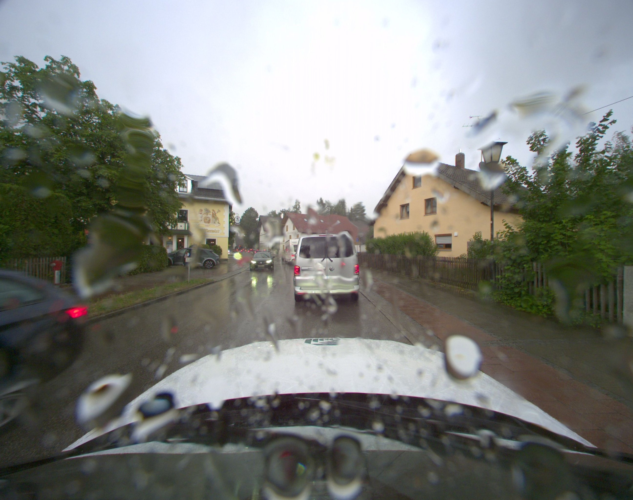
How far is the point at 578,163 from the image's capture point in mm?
4821

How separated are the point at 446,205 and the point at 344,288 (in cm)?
1306

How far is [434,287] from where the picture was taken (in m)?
8.46

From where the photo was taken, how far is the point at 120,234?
14.2m

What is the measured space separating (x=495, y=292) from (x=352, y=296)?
12.4 feet

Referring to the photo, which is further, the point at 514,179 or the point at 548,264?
the point at 514,179

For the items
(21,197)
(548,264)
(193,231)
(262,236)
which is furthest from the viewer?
(262,236)

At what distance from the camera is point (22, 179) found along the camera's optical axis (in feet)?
32.0

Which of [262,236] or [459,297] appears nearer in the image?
[459,297]

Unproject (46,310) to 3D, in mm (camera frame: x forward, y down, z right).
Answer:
(2367, 614, -2747)

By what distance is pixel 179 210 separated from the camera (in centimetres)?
1396

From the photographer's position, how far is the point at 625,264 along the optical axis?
4207 millimetres

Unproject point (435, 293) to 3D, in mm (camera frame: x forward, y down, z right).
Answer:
(7379, 1392, 3572)

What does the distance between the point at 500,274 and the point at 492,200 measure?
6.50 ft

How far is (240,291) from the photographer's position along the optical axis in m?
9.06

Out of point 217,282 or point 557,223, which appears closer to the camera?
point 557,223

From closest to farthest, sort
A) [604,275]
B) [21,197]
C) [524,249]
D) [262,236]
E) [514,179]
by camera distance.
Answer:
1. [604,275]
2. [524,249]
3. [514,179]
4. [21,197]
5. [262,236]

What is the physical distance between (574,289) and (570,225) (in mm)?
1233

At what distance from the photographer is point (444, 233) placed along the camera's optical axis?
52.7 ft

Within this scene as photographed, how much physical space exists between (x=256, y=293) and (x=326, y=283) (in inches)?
130

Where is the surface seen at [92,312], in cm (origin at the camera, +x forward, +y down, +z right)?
(278, 74, -268)

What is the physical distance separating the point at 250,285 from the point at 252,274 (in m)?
5.12

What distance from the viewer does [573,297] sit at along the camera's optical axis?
4402 mm
